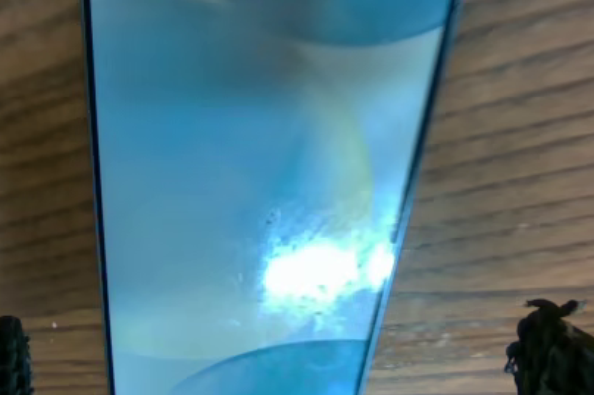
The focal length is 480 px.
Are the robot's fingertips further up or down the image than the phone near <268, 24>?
The robot's fingertips are further down in the image.

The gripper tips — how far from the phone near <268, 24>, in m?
0.06 m from the fingertips.

